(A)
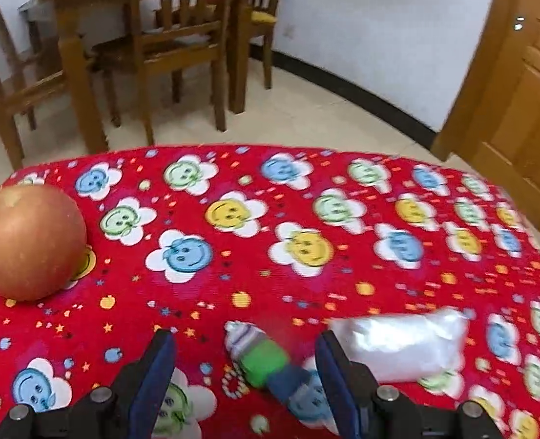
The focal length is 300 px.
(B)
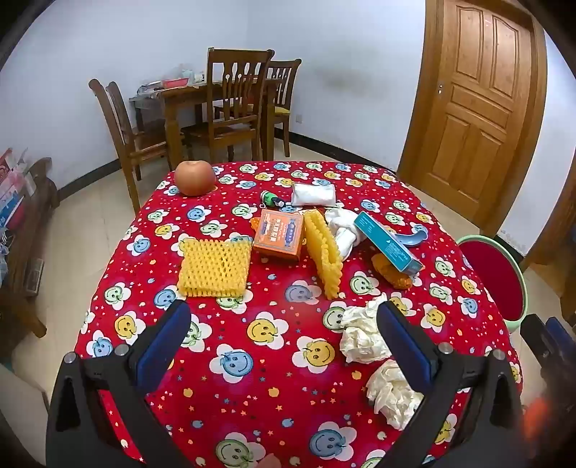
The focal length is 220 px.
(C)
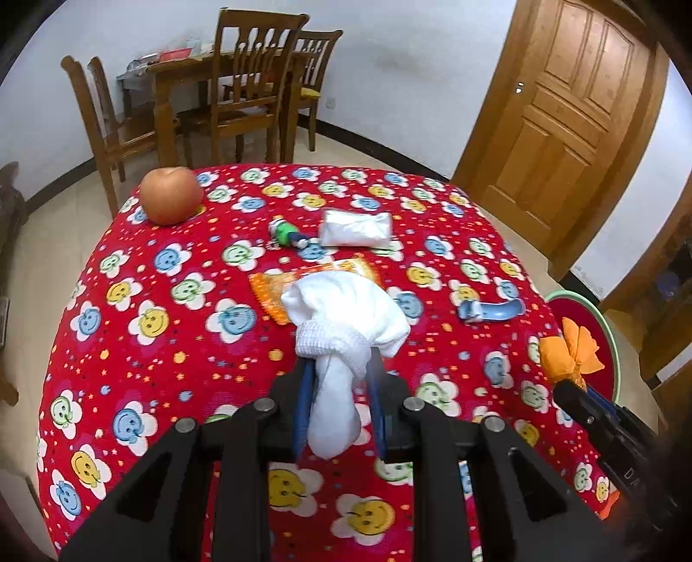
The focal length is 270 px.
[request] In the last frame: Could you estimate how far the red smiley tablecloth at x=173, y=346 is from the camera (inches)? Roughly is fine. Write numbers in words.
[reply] six inches
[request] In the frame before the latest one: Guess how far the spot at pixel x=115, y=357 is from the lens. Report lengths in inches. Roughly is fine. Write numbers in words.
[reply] two inches
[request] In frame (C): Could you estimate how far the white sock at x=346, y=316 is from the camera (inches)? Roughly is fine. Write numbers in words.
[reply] four inches
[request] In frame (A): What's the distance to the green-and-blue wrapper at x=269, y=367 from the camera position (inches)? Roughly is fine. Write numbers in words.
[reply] five inches
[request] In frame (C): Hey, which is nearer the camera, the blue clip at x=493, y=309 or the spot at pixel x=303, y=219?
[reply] the blue clip at x=493, y=309
